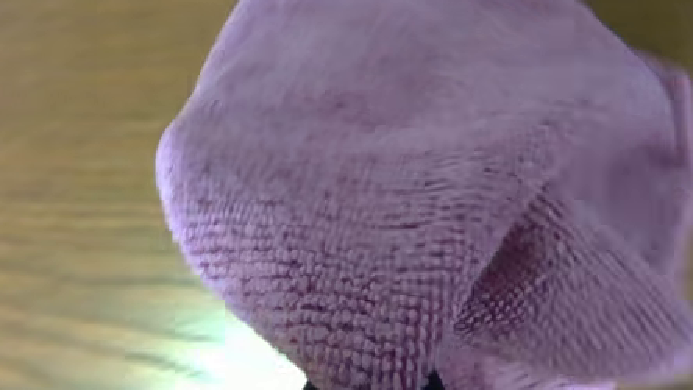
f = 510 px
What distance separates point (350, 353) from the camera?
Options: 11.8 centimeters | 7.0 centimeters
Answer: 7.0 centimeters
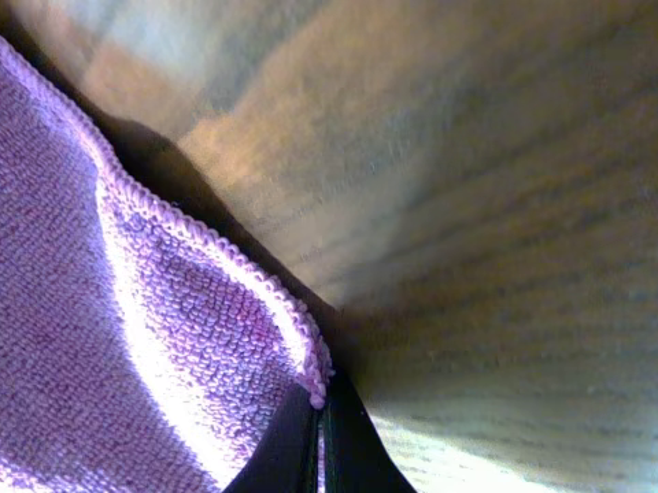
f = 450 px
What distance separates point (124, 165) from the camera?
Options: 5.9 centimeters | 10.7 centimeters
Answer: 10.7 centimeters
